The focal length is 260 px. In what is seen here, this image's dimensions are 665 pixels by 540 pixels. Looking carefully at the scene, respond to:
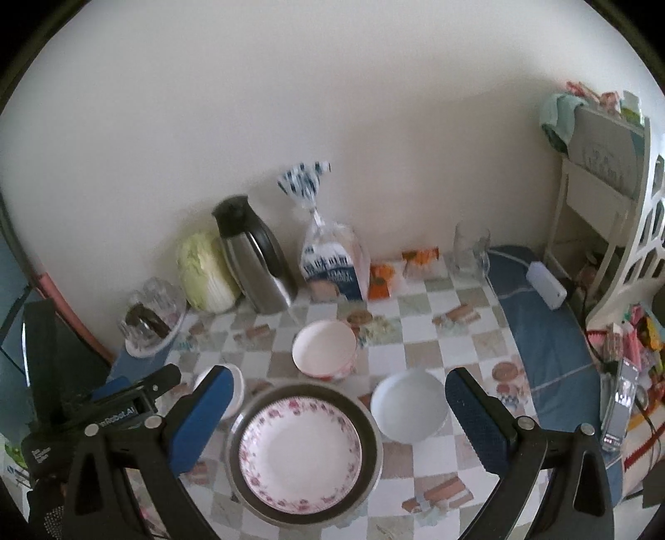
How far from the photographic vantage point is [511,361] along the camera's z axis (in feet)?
1.229

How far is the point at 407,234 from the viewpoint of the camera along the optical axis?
1.902 feet

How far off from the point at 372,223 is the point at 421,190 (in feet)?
0.448

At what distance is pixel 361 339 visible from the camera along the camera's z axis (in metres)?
0.492

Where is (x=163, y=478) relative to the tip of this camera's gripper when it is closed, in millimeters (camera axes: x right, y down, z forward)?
(-47, 13, -88)

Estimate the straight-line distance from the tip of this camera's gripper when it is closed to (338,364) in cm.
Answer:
32.8

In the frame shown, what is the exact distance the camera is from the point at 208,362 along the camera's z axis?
0.523m

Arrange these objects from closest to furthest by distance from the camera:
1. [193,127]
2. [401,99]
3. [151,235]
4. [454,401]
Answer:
1. [454,401]
2. [401,99]
3. [193,127]
4. [151,235]

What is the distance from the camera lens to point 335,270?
50.4 centimetres

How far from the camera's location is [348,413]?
1.122 ft

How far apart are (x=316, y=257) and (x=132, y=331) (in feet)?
1.917

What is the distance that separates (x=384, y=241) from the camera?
1.963 ft

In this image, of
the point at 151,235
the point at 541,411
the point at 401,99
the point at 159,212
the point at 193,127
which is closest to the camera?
the point at 541,411

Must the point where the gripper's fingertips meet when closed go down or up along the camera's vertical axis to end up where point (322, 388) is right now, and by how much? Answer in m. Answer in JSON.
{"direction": "down", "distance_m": 0.111}

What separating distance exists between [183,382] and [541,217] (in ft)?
3.268

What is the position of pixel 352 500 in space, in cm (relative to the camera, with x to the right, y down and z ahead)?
(1.9, 26.5, 24.6)

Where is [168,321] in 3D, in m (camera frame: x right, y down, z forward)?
(-0.504, 0.087, 0.641)

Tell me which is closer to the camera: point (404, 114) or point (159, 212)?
point (404, 114)

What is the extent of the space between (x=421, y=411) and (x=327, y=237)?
356mm

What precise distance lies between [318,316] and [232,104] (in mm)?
499

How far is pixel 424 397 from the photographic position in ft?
1.157

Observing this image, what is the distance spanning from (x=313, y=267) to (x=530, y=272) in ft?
1.651

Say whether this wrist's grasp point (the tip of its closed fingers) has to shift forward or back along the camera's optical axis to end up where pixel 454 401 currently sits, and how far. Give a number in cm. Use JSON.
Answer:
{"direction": "back", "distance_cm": 3.6}

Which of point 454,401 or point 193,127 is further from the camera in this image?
point 193,127

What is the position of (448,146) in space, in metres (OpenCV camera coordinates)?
(0.229, -0.302, 0.426)

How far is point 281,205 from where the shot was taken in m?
0.546

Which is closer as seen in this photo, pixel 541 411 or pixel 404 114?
pixel 541 411
